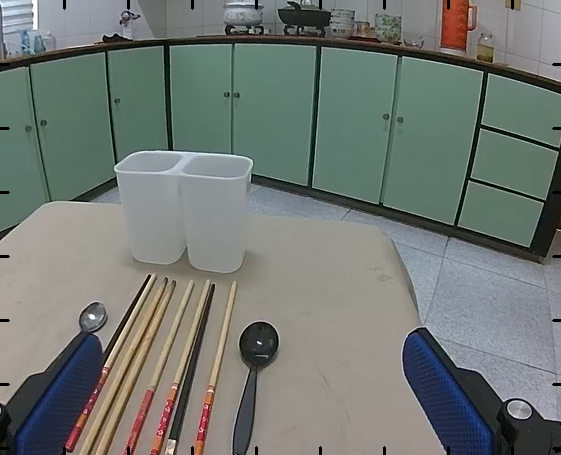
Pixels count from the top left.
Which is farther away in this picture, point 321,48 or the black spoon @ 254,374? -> Point 321,48.
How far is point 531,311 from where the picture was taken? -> 112.3 centimetres.
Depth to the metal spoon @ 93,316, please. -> 33.4 centimetres.
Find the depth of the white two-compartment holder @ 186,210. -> 39.1 centimetres.
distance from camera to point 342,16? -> 147.5 centimetres.
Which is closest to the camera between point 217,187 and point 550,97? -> Point 217,187.
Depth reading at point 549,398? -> 78.3 centimetres.
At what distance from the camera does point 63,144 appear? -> 146.5 centimetres.
